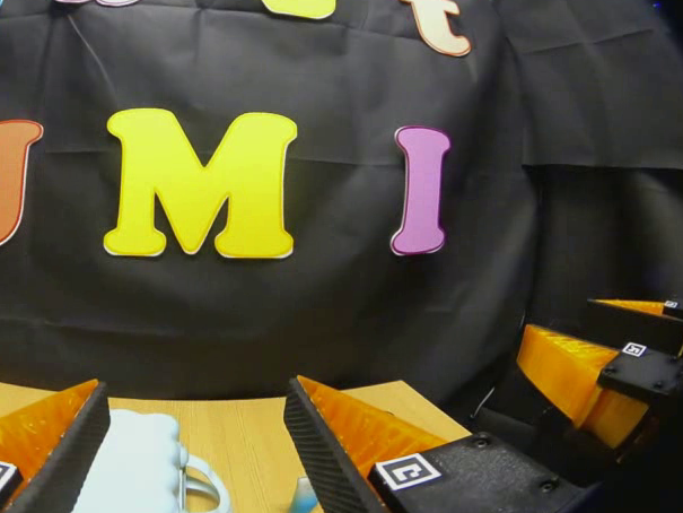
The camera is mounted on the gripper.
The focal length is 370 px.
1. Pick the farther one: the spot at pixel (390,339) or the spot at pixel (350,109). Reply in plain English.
The spot at pixel (390,339), by depth.
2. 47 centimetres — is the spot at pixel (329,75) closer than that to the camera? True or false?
false
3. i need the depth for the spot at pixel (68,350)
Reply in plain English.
49.9 centimetres, roughly.
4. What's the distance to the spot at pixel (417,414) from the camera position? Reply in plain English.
Maybe 70.2 centimetres.
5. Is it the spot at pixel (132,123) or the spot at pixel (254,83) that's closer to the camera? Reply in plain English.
It looks like the spot at pixel (132,123) is nearer.
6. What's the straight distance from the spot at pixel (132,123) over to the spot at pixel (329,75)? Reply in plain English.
About 39.8 centimetres.
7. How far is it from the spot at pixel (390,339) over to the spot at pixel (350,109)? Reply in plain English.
Around 54.5 centimetres, point to point.
